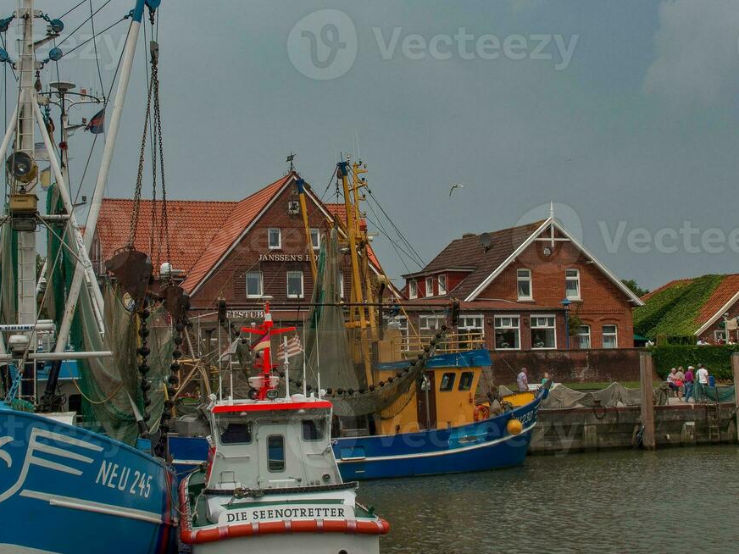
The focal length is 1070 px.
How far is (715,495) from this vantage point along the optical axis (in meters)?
26.6

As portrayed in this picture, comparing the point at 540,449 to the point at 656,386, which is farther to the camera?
the point at 656,386

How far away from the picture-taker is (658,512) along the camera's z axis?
24301 millimetres

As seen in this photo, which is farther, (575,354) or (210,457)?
(575,354)

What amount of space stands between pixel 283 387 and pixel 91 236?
1070 centimetres

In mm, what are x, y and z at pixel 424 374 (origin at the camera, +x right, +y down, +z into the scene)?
(1654, 2978, 32829)

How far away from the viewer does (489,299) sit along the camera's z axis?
55.0m

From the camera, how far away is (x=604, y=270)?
57159 millimetres

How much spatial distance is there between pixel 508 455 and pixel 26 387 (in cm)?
1783

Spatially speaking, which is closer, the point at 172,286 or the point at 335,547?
the point at 335,547

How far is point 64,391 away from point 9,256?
2789 millimetres

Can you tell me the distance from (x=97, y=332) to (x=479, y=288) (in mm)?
36102

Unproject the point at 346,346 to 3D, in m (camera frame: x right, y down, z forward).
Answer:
(-0.72, 2.14, 32.82)

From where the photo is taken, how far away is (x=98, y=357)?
17.6m

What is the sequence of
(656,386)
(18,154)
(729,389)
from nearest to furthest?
(18,154), (729,389), (656,386)

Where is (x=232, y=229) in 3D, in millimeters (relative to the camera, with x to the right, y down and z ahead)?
(-6505, -2273, 50700)

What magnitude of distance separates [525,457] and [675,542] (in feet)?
46.5

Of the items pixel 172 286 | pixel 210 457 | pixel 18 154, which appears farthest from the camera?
pixel 172 286

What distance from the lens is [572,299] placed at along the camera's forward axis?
185ft

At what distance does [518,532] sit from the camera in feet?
72.8

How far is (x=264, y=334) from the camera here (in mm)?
20279

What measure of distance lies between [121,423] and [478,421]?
642 inches

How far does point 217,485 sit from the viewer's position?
1892 centimetres
